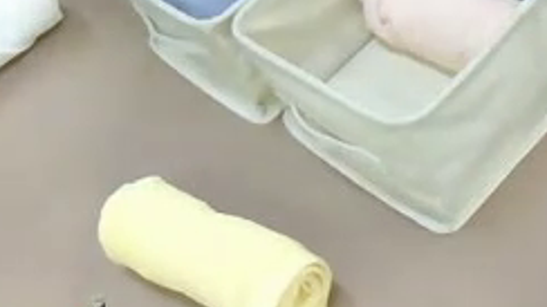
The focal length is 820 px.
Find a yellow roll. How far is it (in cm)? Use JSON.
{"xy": [263, 283], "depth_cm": 57.7}
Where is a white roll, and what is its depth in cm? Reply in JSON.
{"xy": [19, 10], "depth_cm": 95.0}
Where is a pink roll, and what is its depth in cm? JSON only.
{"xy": [427, 10], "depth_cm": 70.1}
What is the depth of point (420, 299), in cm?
62.5
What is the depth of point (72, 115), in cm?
88.8
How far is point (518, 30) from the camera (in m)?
0.58
